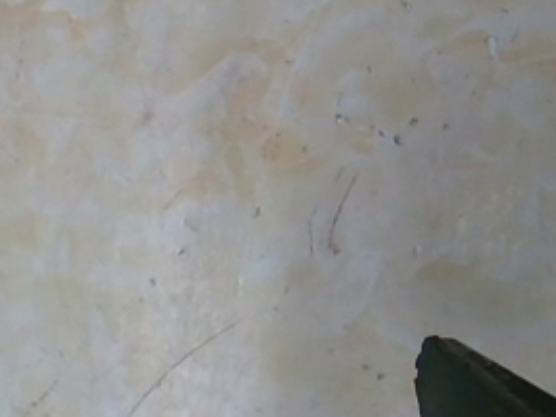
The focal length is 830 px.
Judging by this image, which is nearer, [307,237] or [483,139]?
[483,139]

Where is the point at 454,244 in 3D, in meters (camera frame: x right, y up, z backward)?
(0.054, -0.011, -0.256)

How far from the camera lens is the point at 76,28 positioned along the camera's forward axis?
1.043 ft

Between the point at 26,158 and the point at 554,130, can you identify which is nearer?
the point at 554,130

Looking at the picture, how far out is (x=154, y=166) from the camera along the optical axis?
303 mm

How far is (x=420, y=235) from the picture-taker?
0.855 feet

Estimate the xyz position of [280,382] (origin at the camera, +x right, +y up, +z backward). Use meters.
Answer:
(0.000, -0.060, -0.281)

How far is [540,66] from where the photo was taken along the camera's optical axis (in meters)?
0.246

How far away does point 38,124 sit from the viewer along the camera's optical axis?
32.6cm

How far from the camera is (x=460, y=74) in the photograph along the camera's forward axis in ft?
0.837

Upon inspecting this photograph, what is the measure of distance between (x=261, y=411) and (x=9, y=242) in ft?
0.424

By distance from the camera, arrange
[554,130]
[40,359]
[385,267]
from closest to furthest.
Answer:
1. [554,130]
2. [385,267]
3. [40,359]

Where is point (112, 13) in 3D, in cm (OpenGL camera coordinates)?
(-6.3, 7.4, -31.1)

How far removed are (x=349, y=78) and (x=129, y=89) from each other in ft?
0.286

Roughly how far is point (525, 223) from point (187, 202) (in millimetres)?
116

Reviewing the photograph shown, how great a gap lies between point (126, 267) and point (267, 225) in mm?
61

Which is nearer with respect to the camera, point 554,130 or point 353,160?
point 554,130

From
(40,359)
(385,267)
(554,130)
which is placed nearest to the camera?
(554,130)

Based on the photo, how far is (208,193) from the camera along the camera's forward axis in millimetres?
293

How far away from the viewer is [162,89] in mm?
301

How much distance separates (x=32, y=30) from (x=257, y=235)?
0.425 ft

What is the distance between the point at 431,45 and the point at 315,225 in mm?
68

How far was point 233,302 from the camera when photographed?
0.289 m
